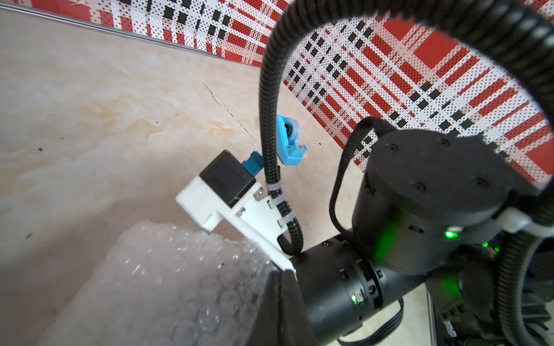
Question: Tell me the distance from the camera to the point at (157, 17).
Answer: about 407 mm

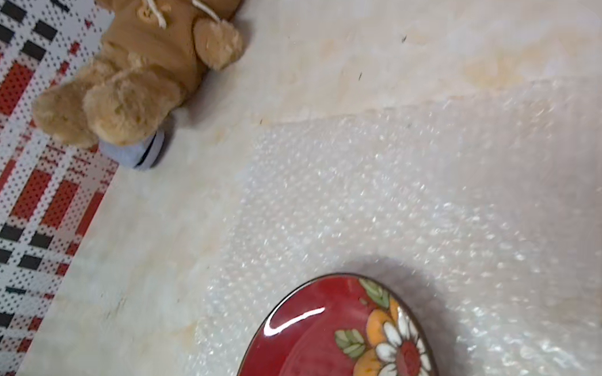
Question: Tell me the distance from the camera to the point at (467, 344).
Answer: about 192 mm

